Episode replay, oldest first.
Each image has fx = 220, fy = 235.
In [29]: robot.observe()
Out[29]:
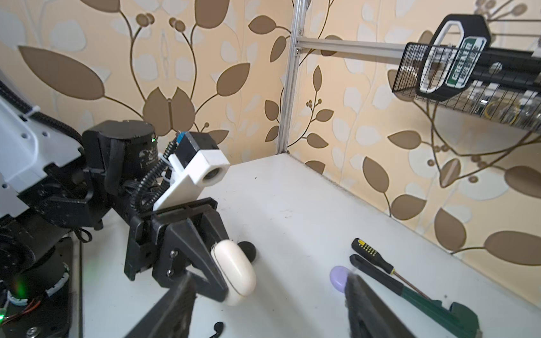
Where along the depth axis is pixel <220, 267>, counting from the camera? I'd say 20.3 centimeters.
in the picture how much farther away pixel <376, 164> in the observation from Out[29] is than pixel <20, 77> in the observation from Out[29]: Pixel <376, 164> in the observation from Out[29] is farther by 22.6 centimeters.
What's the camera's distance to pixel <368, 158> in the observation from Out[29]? Maybe 69.5 centimeters.
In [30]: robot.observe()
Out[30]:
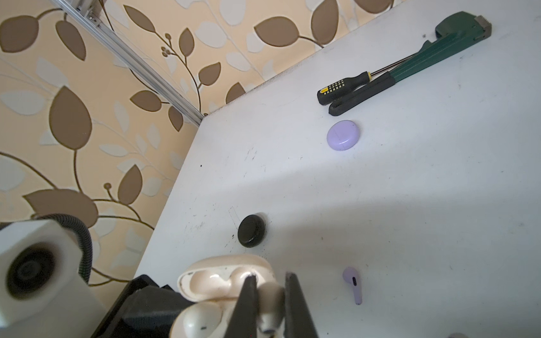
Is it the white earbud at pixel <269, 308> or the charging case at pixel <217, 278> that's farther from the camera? The charging case is farther.
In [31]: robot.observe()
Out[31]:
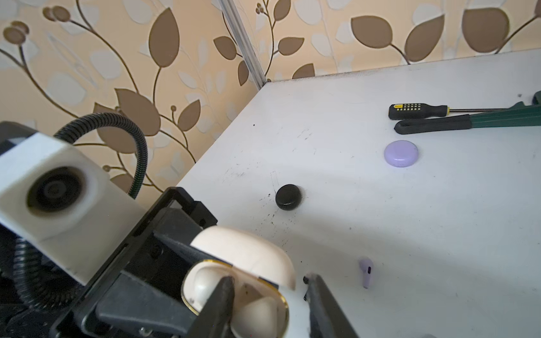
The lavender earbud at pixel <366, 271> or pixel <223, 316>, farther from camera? That would be the lavender earbud at pixel <366, 271>.
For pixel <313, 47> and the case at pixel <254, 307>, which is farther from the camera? My answer is pixel <313, 47>.
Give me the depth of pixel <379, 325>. I'd estimate 24.4 centimeters.
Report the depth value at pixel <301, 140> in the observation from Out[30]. It's 40.7 centimeters away.
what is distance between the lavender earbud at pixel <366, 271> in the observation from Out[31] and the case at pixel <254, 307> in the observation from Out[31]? It comes to 23.4 centimeters.
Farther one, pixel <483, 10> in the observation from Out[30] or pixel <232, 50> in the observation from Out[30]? My answer is pixel <232, 50> in the observation from Out[30].
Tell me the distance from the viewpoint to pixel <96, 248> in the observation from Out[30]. Approximately 52.7 centimeters.
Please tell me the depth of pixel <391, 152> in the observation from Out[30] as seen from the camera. It's 28.7 centimeters away.
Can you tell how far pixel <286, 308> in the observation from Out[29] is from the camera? Somewhere near 38.3 centimeters.
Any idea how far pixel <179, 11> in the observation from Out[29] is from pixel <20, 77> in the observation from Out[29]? ~37.5 centimeters
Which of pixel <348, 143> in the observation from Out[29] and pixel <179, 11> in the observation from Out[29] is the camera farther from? Pixel <348, 143> in the observation from Out[29].
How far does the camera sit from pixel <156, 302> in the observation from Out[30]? Around 13.1 centimeters.
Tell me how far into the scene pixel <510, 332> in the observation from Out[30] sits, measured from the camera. Pixel <510, 332> in the observation from Out[30] sits about 16.1 centimeters away.
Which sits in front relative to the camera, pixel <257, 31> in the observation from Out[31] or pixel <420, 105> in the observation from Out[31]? Going with pixel <420, 105> in the observation from Out[31].
